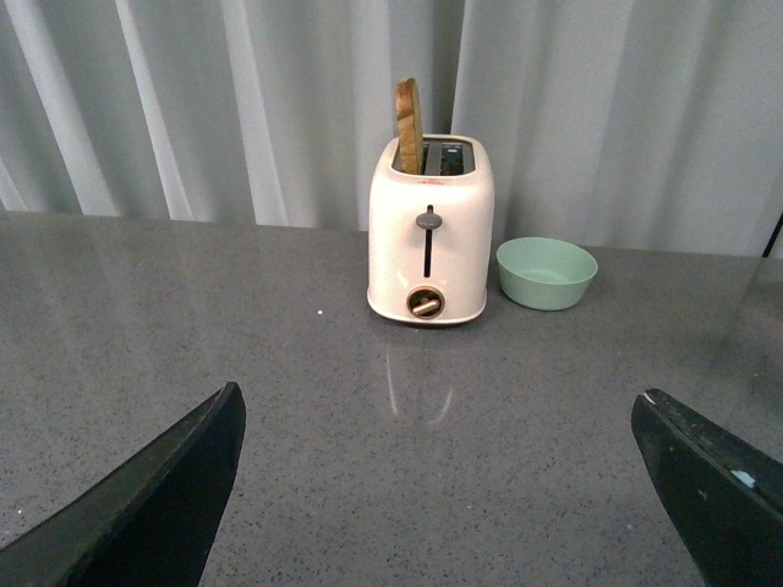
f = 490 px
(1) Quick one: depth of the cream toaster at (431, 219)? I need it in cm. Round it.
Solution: 45 cm.
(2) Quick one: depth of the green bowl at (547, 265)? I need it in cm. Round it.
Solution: 65 cm.
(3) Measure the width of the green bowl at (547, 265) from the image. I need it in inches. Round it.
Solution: 4 in.
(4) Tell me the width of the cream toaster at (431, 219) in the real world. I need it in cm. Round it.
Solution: 12 cm.
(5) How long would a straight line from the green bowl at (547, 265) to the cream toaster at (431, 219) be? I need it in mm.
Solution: 262 mm.
